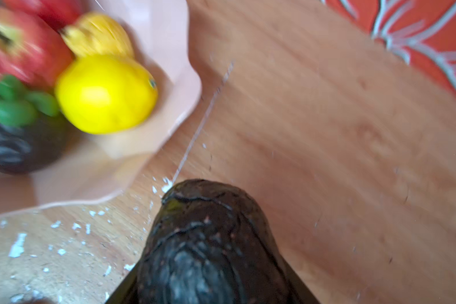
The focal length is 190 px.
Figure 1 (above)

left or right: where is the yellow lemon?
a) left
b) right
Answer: a
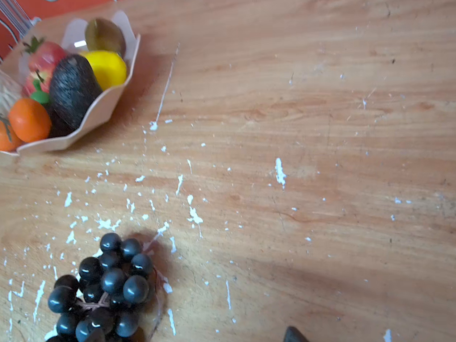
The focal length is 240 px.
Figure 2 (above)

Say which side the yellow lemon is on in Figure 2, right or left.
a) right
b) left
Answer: b
